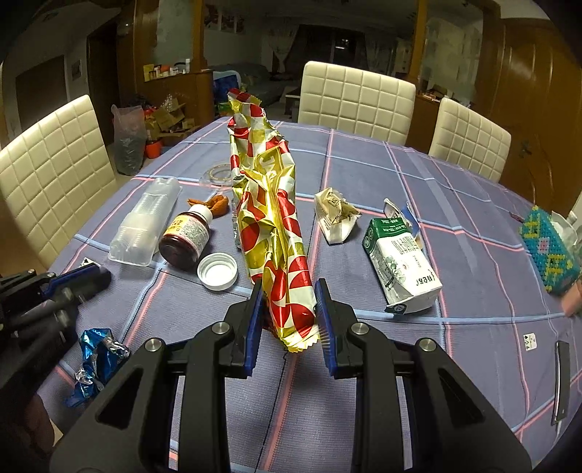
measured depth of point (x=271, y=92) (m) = 3.58
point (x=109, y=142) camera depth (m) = 2.23
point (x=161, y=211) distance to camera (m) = 0.25
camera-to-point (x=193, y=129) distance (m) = 2.01
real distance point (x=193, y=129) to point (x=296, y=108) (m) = 1.63
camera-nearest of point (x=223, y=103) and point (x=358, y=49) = point (x=223, y=103)
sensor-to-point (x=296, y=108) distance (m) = 2.94
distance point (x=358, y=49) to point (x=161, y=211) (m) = 6.20
